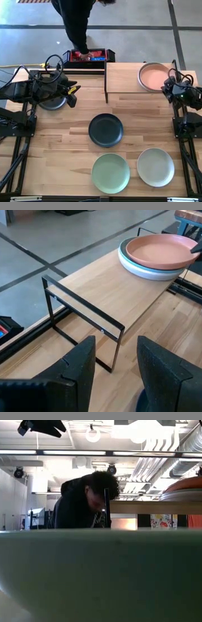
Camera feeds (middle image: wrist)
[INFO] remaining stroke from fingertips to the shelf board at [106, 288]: 31.4 centimetres
